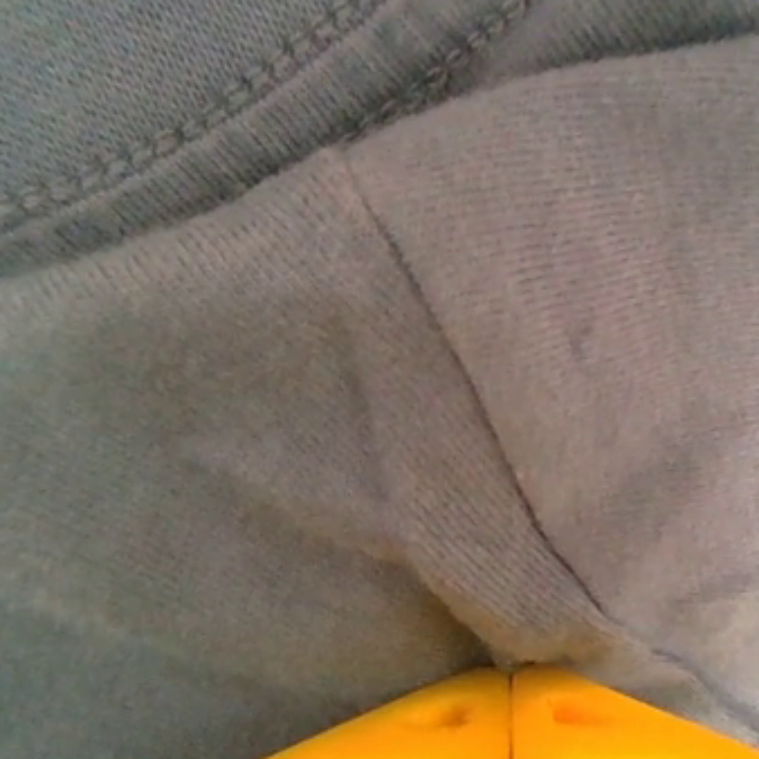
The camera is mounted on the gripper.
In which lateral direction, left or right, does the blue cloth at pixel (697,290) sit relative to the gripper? Right
